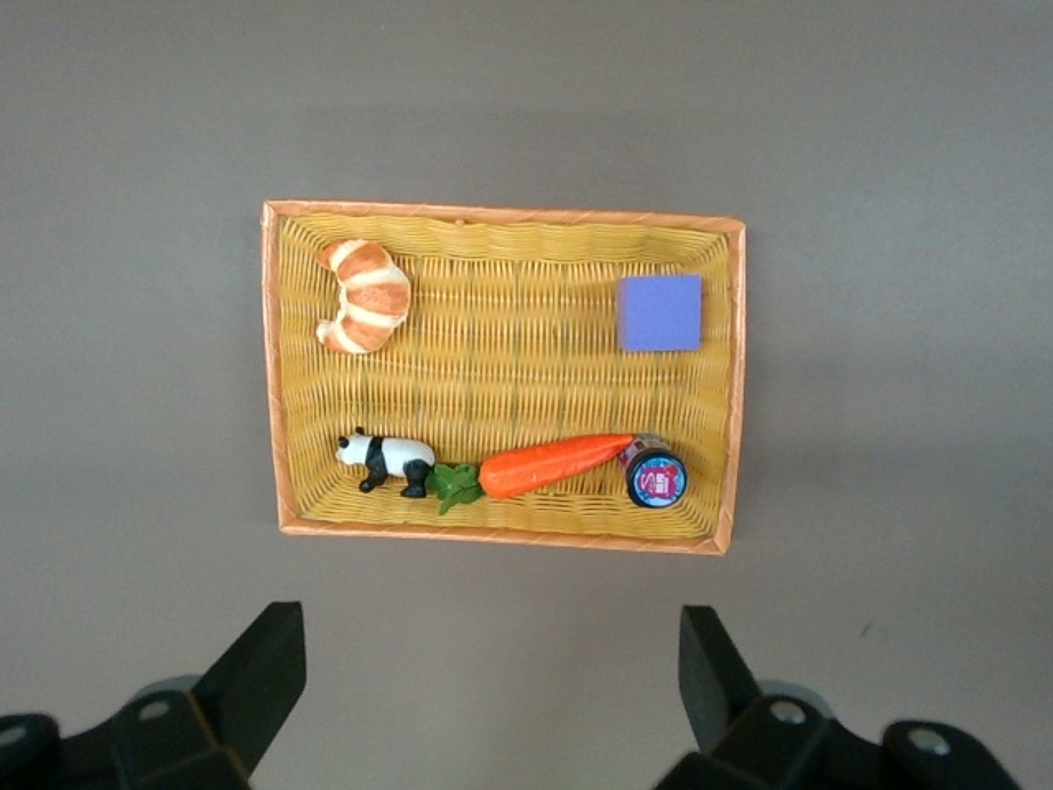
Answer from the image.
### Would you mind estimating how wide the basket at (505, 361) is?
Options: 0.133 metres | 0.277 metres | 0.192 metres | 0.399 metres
0.277 metres

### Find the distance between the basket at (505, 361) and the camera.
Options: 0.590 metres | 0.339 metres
0.590 metres

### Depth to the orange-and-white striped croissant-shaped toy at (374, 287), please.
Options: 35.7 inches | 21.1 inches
21.1 inches

